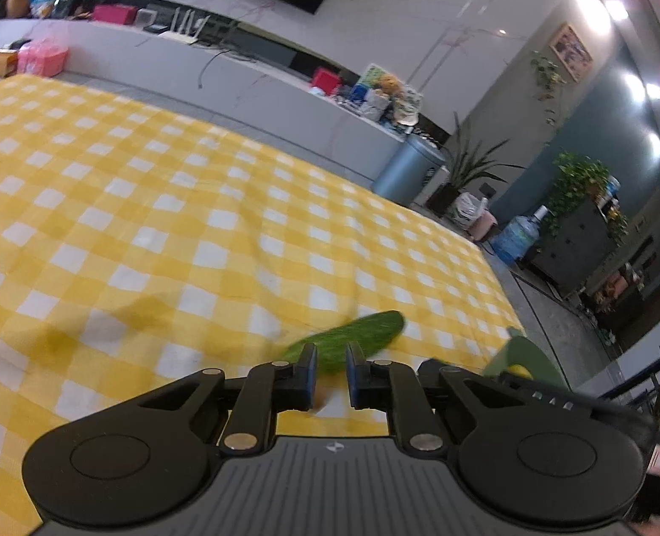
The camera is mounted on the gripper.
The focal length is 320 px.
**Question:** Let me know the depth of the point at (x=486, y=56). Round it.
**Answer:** 5 feet

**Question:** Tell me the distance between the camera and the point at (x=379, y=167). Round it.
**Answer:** 6 feet

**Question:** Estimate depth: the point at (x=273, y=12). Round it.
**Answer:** 4 feet

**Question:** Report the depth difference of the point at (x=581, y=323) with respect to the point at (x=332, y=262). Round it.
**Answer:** 8 feet

